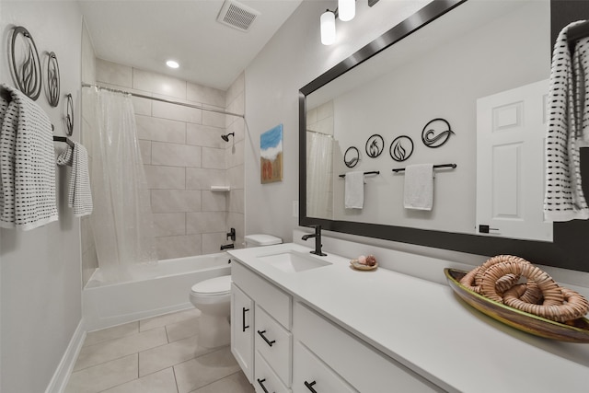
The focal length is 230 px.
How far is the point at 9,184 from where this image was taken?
2.52 ft

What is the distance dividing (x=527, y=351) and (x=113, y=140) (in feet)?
9.55

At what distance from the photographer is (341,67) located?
1.42 metres

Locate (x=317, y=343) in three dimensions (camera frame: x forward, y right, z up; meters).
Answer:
(0.77, 0.08, -0.49)

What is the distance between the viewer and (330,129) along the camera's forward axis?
4.97 feet

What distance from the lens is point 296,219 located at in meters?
1.87

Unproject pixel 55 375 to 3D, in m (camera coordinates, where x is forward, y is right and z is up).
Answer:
(1.30, -1.33, -1.00)

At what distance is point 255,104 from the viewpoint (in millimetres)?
2516

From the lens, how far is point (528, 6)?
0.76m

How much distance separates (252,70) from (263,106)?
1.79 ft

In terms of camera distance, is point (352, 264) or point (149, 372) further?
point (149, 372)

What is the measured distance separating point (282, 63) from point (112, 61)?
80.5 inches

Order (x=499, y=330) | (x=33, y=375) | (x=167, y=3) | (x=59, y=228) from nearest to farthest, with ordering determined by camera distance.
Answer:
(x=499, y=330), (x=33, y=375), (x=59, y=228), (x=167, y=3)

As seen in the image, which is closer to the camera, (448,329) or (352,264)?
(448,329)

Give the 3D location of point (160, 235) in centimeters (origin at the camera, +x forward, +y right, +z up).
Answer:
(288, -165, -48)

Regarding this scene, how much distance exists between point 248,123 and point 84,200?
166cm

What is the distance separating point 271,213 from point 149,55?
2.14 meters

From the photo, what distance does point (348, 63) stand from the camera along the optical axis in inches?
54.4

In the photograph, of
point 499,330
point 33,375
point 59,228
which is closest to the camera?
point 499,330

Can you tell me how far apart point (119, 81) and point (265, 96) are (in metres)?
1.77

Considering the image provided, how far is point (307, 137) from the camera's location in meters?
1.72

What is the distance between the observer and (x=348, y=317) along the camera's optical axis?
67cm

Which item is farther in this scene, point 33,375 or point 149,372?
point 149,372
